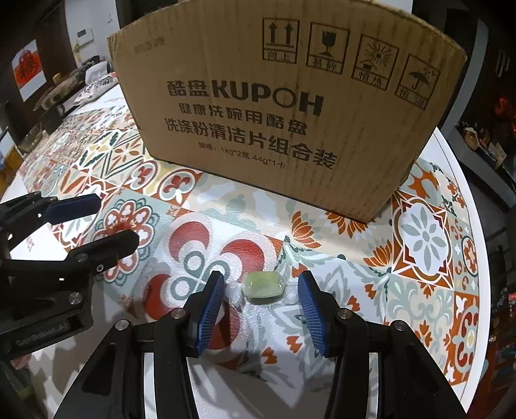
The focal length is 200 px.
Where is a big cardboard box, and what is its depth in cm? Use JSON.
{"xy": [277, 106], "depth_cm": 9.6}
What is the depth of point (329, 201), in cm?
14.8
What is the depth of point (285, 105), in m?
0.09
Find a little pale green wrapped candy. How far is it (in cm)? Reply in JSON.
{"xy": [263, 286], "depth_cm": 12.2}
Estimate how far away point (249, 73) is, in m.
0.08
